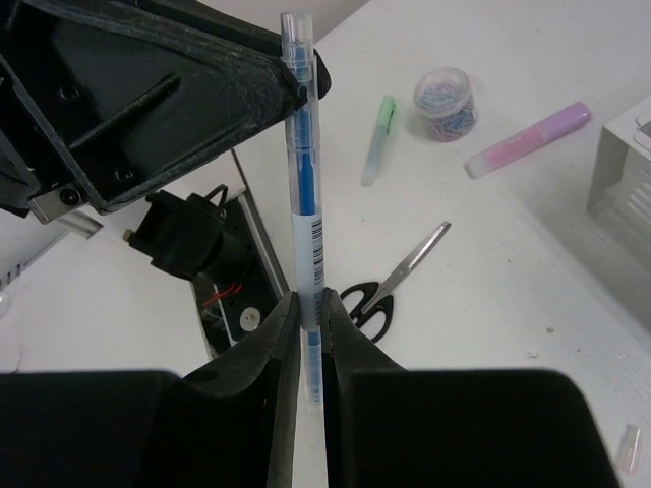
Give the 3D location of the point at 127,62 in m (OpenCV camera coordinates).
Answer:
(-0.059, -0.055, 0.118)

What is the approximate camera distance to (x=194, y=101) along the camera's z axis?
0.373ft

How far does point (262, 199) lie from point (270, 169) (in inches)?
1.89

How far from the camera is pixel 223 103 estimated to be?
0.109m

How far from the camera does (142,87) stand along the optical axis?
0.120m

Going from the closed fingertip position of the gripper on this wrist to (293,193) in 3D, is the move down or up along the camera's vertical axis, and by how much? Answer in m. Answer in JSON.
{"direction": "up", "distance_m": 0.036}

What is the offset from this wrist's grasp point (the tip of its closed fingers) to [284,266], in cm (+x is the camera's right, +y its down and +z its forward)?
(-4.8, 0.5, 34.6)

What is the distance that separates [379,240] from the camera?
0.445 metres

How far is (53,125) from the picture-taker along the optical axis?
12.6 centimetres

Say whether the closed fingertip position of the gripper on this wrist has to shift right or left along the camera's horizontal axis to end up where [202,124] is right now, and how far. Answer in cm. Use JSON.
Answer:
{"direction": "left", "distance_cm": 3.1}

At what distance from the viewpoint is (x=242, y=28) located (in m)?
0.114

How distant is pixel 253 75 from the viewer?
0.331 feet

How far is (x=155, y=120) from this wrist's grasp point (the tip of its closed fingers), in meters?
0.080

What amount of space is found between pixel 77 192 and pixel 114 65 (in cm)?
4.7

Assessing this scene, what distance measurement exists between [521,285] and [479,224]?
0.239ft

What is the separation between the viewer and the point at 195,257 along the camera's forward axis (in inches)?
16.31

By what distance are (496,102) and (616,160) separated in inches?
7.75

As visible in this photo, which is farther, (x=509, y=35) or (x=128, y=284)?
(x=128, y=284)

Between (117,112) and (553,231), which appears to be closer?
(117,112)

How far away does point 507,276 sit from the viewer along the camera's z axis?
0.370 meters

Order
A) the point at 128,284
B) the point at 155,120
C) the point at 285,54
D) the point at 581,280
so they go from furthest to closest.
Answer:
1. the point at 128,284
2. the point at 581,280
3. the point at 155,120
4. the point at 285,54

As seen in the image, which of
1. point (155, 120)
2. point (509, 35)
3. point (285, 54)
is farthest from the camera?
point (509, 35)

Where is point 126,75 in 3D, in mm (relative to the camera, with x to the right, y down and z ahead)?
(-61, -52, 120)

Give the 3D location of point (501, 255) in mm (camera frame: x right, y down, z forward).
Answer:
(165, 8, 379)

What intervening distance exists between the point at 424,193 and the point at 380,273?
101 mm

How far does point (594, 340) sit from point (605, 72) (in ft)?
0.878
